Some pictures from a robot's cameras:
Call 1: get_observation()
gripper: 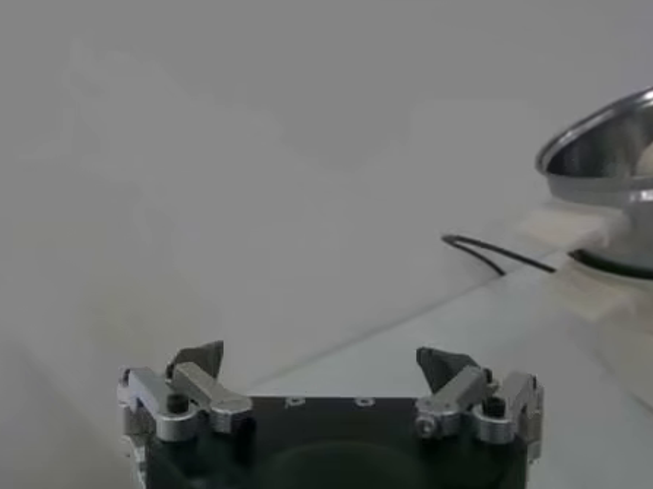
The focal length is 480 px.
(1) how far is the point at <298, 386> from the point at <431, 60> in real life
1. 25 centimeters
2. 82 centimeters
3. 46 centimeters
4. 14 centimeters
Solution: 3
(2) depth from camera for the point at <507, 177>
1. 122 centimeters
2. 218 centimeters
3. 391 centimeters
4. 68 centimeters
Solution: 4
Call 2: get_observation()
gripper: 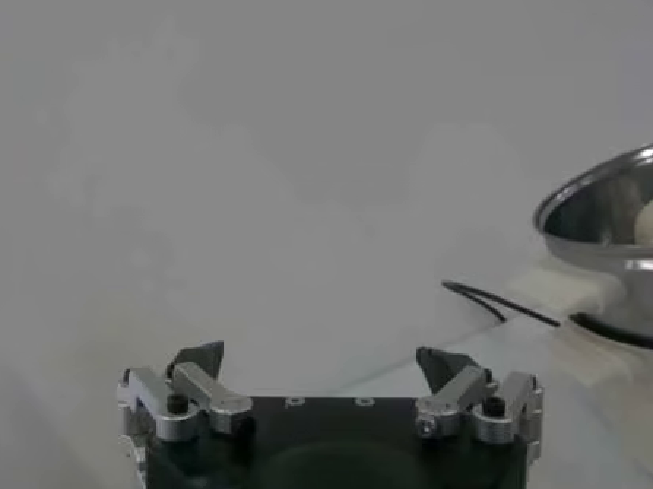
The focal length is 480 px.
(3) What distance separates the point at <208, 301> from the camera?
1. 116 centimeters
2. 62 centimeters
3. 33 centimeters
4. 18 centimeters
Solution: 2
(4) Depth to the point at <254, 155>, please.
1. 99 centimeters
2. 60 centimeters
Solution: 2
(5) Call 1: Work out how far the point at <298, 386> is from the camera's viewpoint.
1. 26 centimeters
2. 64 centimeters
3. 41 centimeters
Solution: 2
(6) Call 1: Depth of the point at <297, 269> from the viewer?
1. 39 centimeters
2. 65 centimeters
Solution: 2
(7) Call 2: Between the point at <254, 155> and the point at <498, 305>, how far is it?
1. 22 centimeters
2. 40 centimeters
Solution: 2
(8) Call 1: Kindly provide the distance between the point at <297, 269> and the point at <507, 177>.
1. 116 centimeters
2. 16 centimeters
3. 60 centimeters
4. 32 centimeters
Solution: 4
